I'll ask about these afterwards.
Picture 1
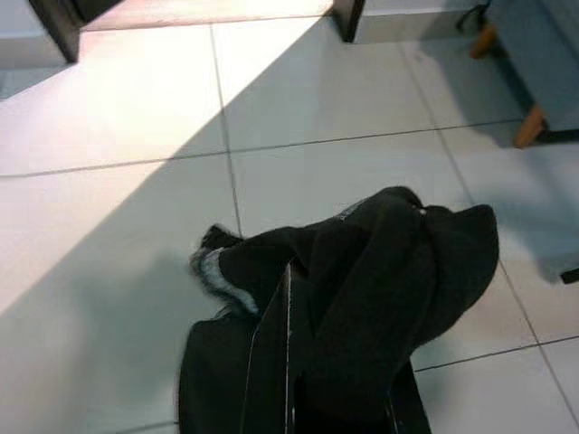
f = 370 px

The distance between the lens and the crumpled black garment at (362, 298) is 7.0 cm.
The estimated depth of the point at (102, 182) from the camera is 94.0 cm.
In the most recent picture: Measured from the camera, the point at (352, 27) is 112.6 cm away.
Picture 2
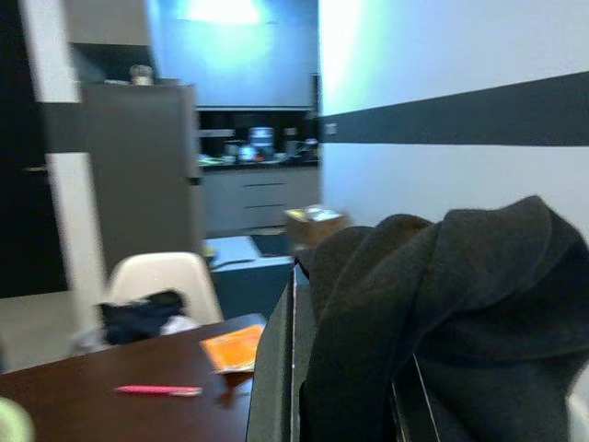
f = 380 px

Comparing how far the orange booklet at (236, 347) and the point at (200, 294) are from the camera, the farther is the point at (200, 294).
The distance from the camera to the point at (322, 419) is 6.5 cm.
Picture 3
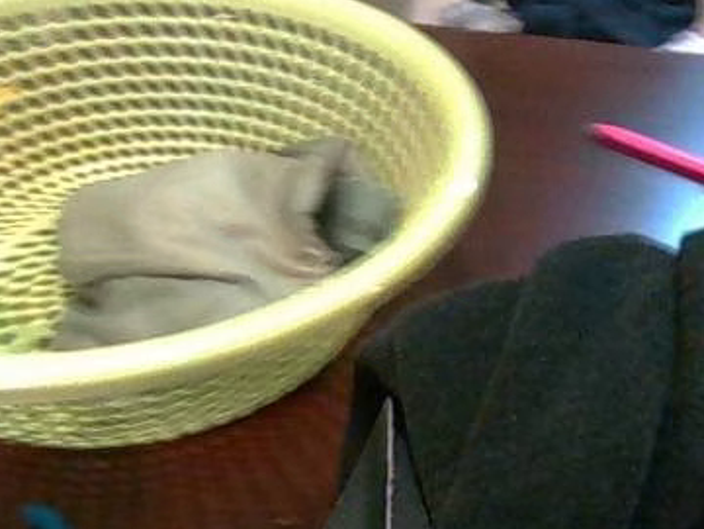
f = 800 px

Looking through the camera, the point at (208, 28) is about 45.3 cm away.
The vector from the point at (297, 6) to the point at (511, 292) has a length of 36.9 cm.
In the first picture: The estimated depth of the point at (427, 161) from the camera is 97.7 cm.
